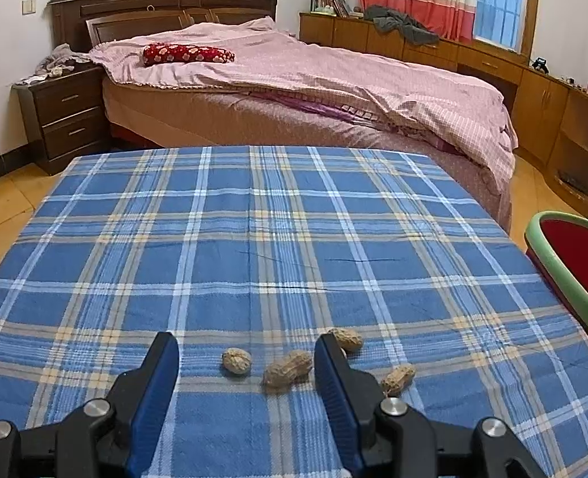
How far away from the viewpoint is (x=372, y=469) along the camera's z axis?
0.203 feet

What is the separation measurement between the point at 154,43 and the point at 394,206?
6.141ft

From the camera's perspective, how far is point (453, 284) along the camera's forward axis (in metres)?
0.290

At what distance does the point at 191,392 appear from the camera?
188 mm

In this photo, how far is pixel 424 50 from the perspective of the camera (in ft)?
8.882

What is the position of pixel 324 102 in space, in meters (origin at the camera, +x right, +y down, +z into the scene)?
(0.104, -0.429, 1.039)

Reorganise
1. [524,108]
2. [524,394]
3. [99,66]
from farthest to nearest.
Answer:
[524,108]
[99,66]
[524,394]

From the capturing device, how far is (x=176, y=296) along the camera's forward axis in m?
0.250

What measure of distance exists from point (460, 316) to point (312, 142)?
2.858 feet

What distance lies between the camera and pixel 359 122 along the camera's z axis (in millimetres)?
981

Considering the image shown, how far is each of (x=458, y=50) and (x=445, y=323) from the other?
3197 millimetres

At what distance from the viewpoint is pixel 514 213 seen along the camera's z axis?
1.676 m

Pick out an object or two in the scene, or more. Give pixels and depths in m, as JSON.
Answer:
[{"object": "table", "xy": [254, 240], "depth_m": 0.314}]

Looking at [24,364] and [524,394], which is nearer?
[24,364]

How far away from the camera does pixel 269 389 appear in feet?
0.645

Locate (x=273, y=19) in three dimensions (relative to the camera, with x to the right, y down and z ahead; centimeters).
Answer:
(-12.9, -204.5, 278.8)

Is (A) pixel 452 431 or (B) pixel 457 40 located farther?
(B) pixel 457 40

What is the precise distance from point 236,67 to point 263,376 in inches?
55.34
